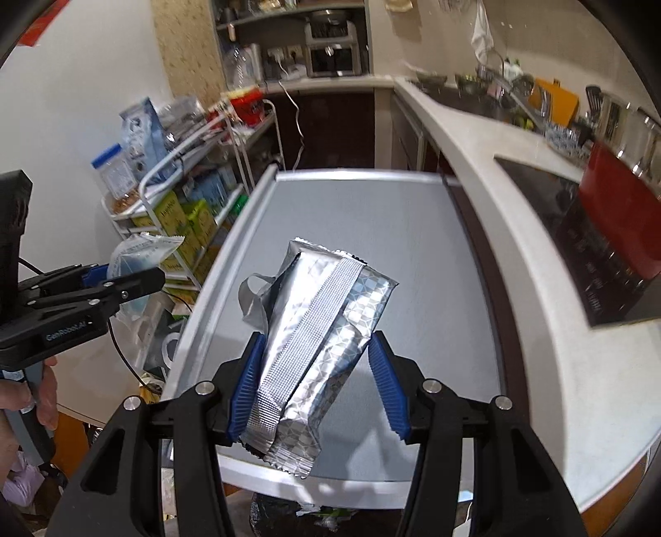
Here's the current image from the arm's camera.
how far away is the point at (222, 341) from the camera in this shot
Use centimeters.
Roughly 29.1 centimeters
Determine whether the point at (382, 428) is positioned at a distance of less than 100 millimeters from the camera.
No
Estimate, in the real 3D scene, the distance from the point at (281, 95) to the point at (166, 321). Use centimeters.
Roughly 118.5 centimeters
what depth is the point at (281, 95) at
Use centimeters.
Roughly 105.6 centimeters
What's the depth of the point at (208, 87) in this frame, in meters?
Roughly 0.902 meters
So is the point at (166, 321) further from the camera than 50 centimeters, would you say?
Yes
